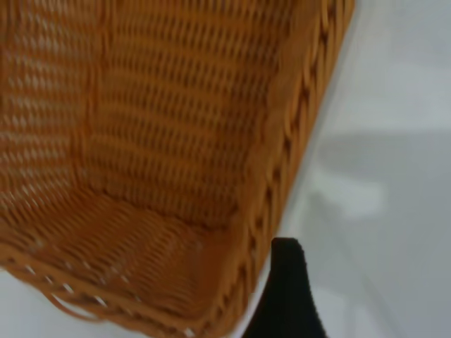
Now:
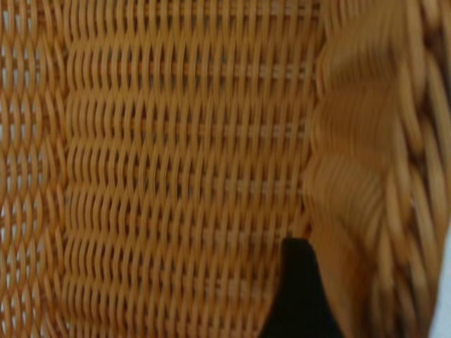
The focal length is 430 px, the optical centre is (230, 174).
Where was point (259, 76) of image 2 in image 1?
[255, 12]
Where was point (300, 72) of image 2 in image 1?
[281, 14]
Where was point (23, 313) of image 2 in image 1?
[58, 150]
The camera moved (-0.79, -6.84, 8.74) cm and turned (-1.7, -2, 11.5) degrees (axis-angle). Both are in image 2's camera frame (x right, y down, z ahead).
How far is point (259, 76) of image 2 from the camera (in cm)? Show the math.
Same point in image 1: (255, 12)
Lens distortion: small
Without the rotation = (255, 12) rotated by (1.7, 2, -11.5) degrees = (236, -6)
Parallax in y = -6 - 76 = -82 px
Pixels from centre = -6 - 174 = -180 px
Depth = (focal length * move down - pixels from centre * move ahead) / parallax = (430 * (-6.84) - (-180) * 8.74) / (-82) = (-2941.2 - (-1573.2)) / (-82) = -1368 / (-82) = 16.7 cm
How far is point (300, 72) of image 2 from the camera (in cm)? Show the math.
Same point in image 1: (281, 14)
Lens distortion: small
Without the rotation = (281, 14) rotated by (1.7, 2, -11.5) degrees = (262, -10)
Parallax in y = -10 - 72 = -82 px
Pixels from centre = -10 - 174 = -184 px
Depth = (focal length * move down - pixels from centre * move ahead) / parallax = (430 * (-6.84) - (-184) * 8.74) / (-82) = (-2941.2 - (-1608.16)) / (-82) = -1333.04 / (-82) = 16.3 cm
